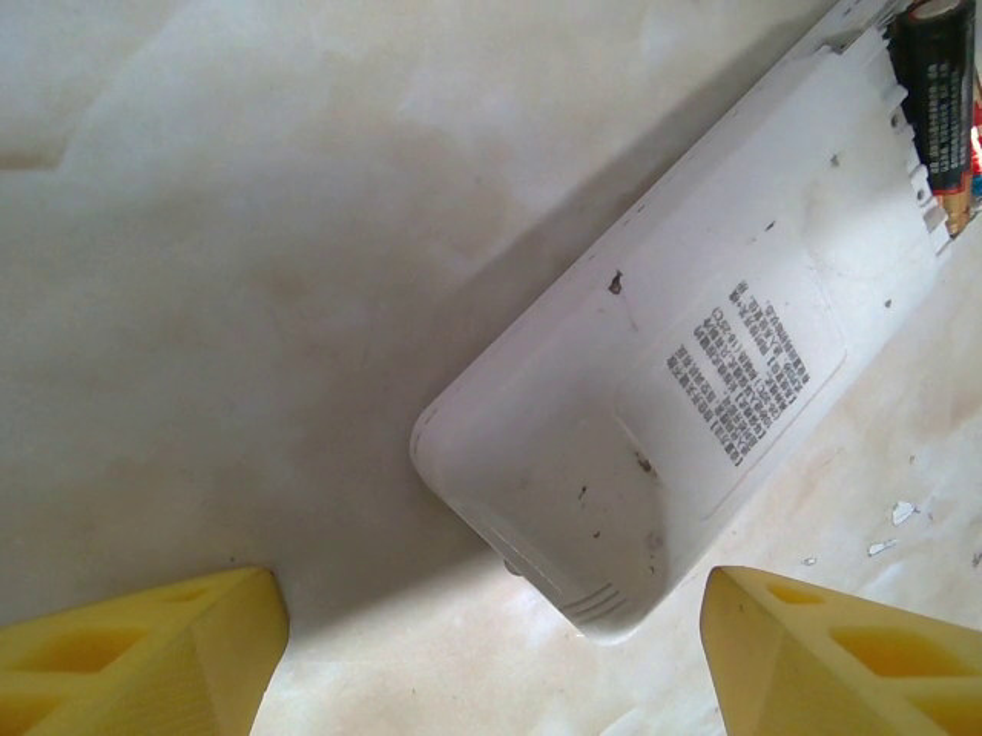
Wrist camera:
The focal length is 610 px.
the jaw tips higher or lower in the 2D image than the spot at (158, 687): higher
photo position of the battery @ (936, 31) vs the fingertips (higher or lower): higher
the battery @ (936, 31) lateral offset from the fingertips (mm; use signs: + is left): -72
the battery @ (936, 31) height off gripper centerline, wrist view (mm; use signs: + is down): -79
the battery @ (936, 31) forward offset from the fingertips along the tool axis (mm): 41
